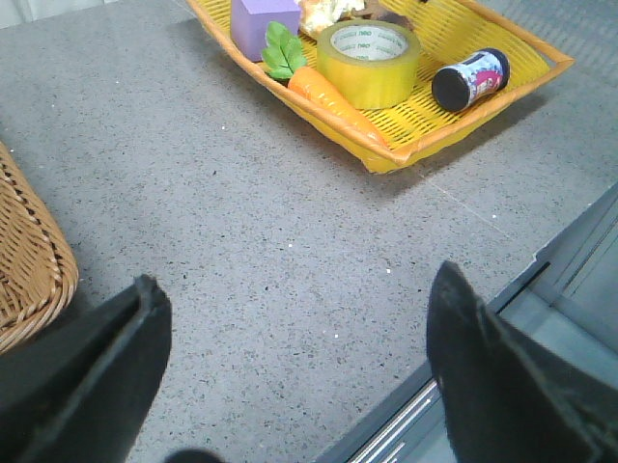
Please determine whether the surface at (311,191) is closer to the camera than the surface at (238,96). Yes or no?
yes

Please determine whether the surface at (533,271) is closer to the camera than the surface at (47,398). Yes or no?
no

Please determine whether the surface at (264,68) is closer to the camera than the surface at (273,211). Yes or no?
no

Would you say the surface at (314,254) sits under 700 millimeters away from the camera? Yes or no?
yes

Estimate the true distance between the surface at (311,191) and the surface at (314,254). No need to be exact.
around 72 millimeters

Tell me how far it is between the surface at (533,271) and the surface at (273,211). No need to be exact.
around 224 millimeters

